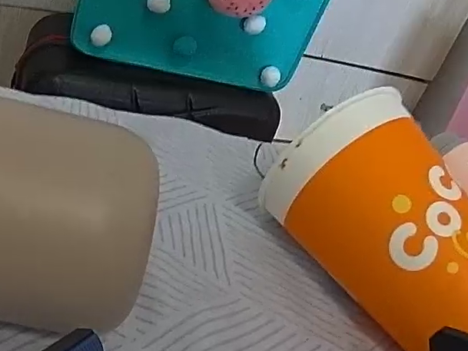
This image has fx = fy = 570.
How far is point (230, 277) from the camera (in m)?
0.253
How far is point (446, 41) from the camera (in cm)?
105.6
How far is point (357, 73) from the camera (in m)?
1.032
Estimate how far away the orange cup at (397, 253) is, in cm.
25.5
